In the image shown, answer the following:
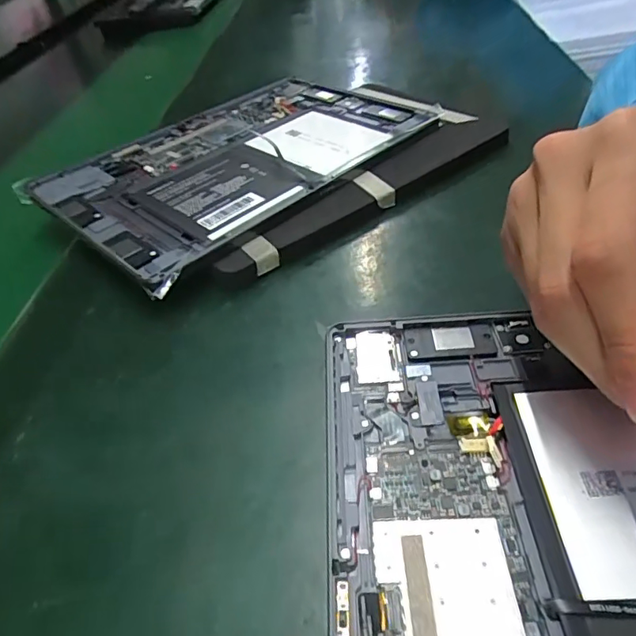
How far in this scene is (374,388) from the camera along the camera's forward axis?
0.20m

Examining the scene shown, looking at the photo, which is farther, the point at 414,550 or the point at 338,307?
the point at 338,307

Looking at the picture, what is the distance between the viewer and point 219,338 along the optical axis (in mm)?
257

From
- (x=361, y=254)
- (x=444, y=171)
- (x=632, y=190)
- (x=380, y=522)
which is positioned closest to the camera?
(x=632, y=190)

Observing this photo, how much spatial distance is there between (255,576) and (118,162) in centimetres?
31.3

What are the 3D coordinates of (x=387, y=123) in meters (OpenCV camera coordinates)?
(0.053, -0.147, 0.387)

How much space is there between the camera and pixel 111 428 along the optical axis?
0.22 metres

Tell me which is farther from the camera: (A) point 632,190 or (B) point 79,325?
(B) point 79,325

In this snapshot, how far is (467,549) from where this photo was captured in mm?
155

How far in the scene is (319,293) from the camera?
27.6cm

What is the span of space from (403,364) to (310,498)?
2.59 inches

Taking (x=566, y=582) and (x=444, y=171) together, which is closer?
(x=566, y=582)

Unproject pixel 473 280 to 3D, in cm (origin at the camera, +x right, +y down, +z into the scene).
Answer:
(8.2, -2.0, 26.9)

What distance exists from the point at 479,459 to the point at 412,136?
263 mm

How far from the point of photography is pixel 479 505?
0.17 m

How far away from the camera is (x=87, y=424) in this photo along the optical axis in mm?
223

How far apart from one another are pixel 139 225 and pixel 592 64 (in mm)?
604

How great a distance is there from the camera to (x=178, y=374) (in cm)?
24.3

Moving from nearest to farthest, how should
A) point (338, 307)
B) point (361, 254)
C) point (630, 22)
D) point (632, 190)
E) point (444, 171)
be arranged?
point (632, 190) → point (338, 307) → point (361, 254) → point (444, 171) → point (630, 22)

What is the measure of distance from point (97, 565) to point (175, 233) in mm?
184

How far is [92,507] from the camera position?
193mm

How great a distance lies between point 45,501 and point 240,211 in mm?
187

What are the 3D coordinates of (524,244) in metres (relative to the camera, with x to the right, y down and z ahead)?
(0.073, -0.026, 0.181)
